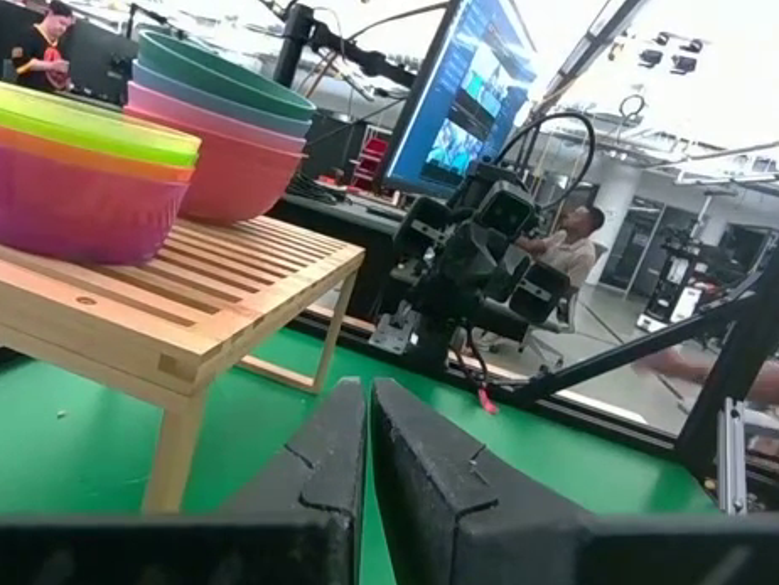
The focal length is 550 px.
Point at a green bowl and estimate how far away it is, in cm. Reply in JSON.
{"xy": [169, 56], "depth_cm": 38.0}
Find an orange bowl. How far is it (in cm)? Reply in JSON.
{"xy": [4, 137], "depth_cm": 22.7}
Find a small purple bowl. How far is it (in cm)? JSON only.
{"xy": [61, 209], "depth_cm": 24.3}
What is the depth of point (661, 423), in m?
0.817
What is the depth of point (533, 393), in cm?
76.4
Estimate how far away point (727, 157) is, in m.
4.252
